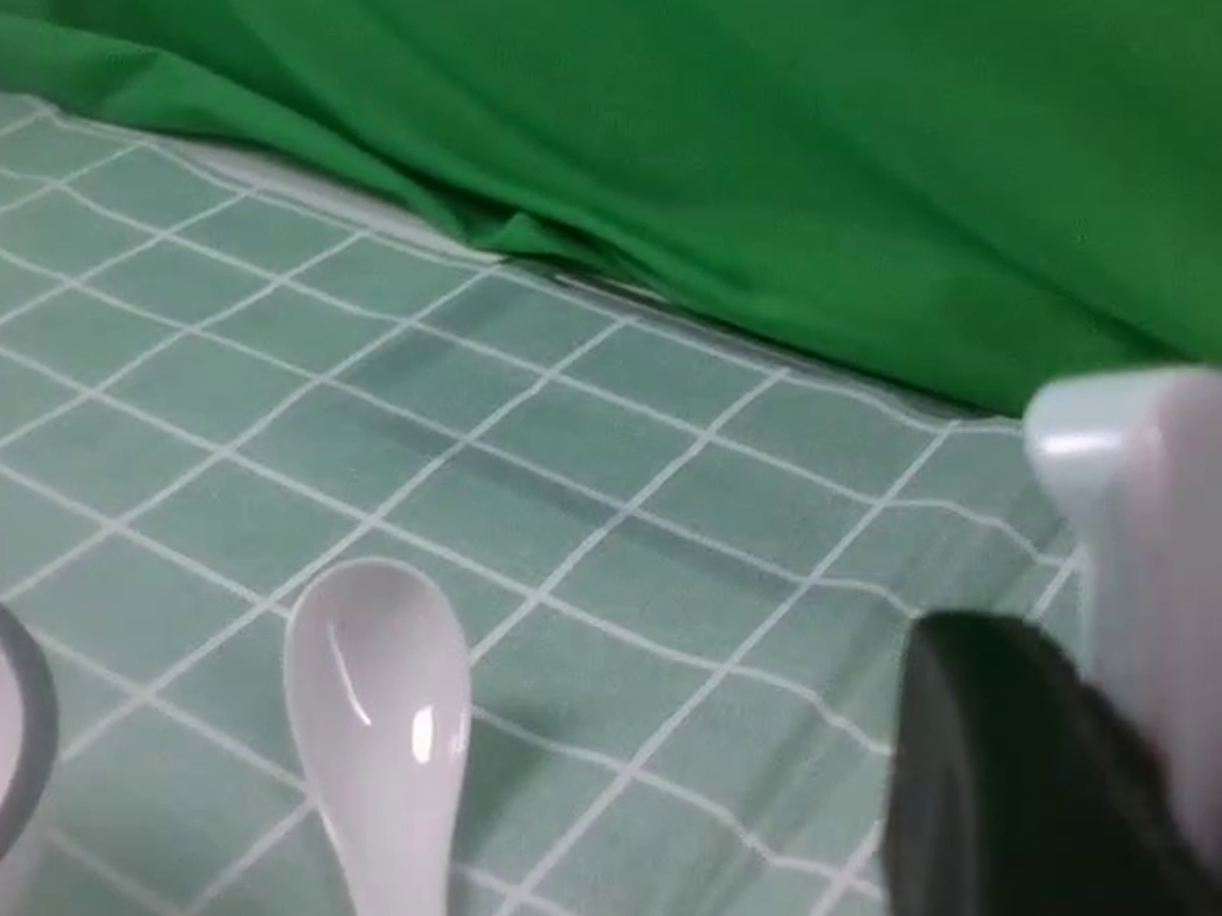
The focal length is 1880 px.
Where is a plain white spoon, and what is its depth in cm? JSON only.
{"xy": [373, 633], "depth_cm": 38.5}
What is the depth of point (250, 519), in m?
0.453
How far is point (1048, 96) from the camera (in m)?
0.467
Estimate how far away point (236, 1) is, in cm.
62.3
